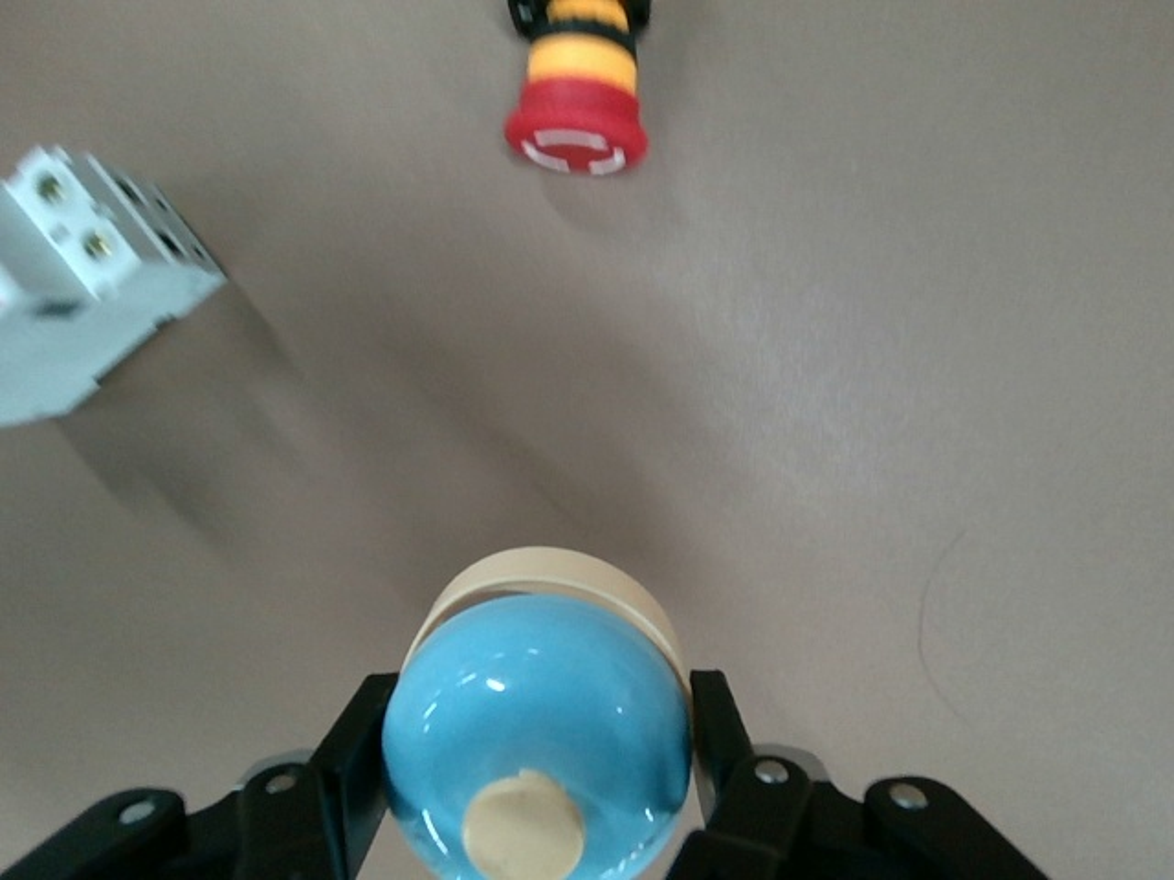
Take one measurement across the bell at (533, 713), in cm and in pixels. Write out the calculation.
Actual span: about 5.5 cm
Endpoints: (386, 713), (692, 713)
Span in pixels = 692 - 386 = 306 px
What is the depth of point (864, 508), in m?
0.214
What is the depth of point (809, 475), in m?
0.214
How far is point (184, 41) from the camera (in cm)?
20.6
